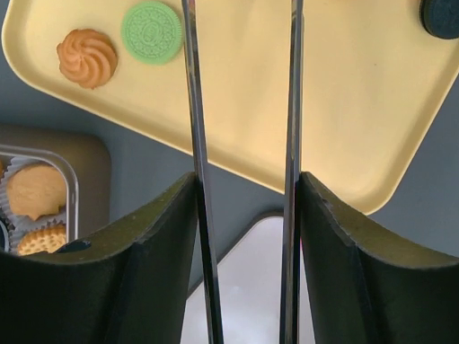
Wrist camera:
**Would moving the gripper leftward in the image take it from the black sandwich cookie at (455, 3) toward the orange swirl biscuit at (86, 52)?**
yes

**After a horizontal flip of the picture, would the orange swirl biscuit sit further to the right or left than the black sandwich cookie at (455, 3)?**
right

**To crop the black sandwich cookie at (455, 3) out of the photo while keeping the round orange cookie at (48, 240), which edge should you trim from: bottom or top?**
top

